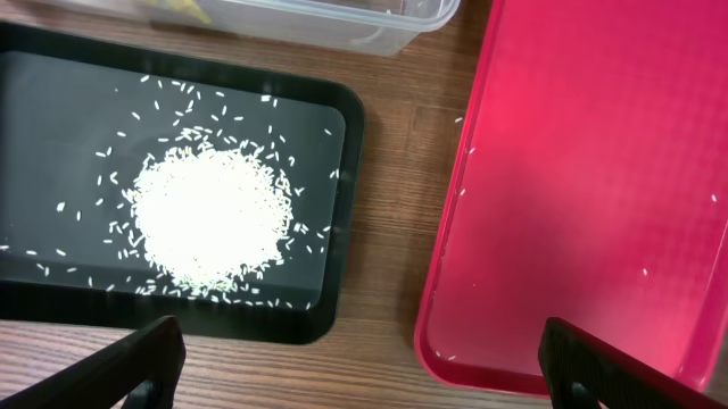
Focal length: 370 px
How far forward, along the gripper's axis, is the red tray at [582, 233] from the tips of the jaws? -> 8.4 in.
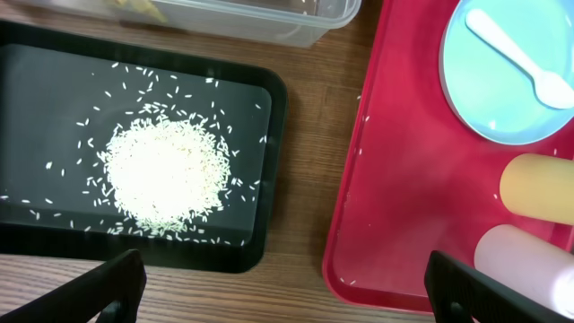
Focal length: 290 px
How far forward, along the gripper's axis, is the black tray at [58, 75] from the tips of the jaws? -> 7.8 in.
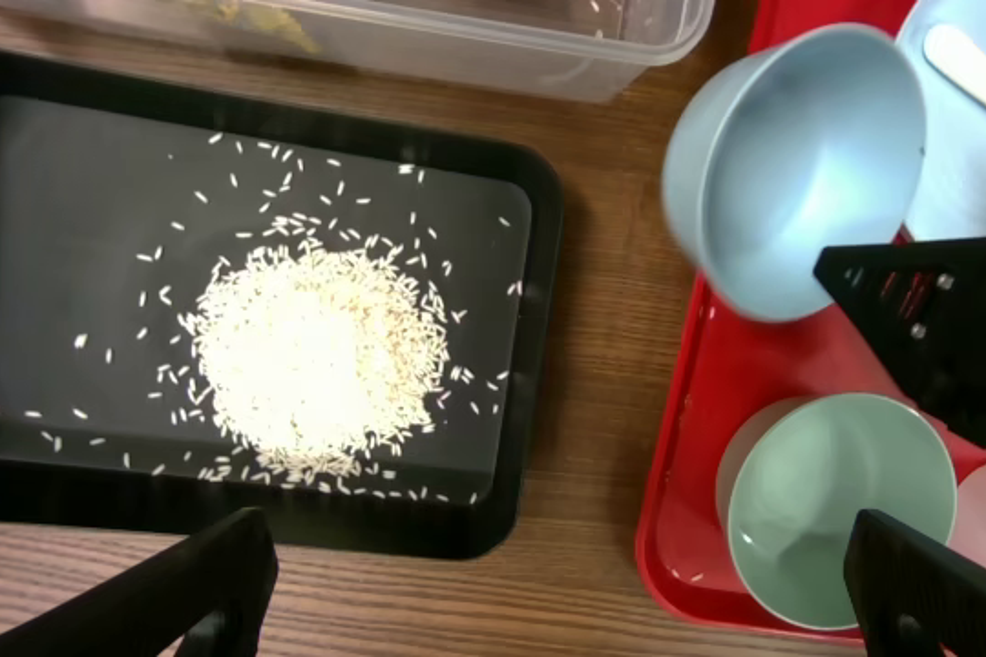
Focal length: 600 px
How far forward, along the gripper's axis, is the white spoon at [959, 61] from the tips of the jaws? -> 10.8 in.
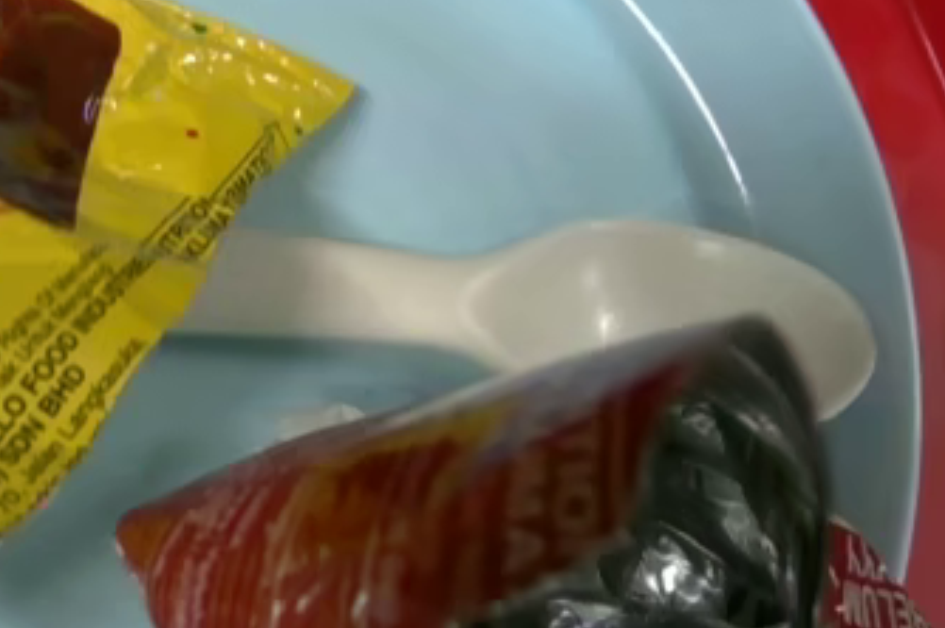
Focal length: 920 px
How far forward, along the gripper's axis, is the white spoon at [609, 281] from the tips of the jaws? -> 1.6 in.
